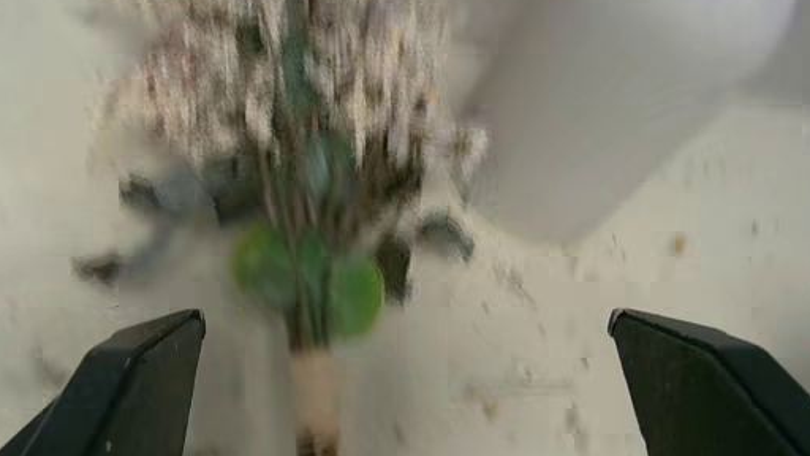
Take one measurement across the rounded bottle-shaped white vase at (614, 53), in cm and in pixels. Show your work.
Real size ≈ 7.2 cm
Edge pixels: (530, 1), (712, 114)
Size in the image = sqrt((712 - 530)^2 + (114 - 1)^2) = 214 px
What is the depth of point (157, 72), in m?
0.182
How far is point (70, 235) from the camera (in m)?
0.198
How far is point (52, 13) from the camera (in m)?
0.246
